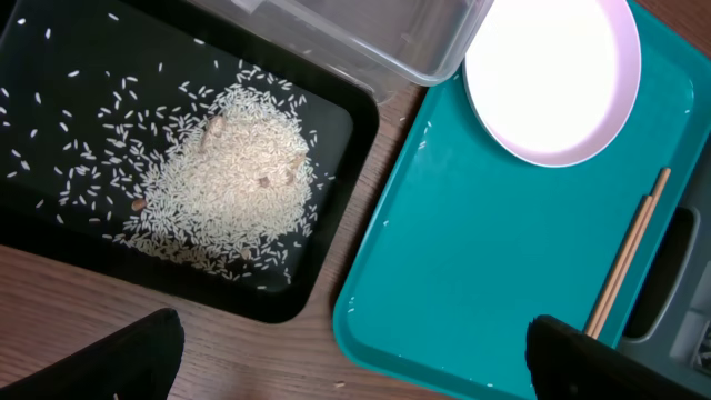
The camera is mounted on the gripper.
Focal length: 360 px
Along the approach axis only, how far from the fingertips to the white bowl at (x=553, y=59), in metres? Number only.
0.298
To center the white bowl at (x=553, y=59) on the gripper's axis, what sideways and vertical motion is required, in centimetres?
right 18.9, then up 4.3
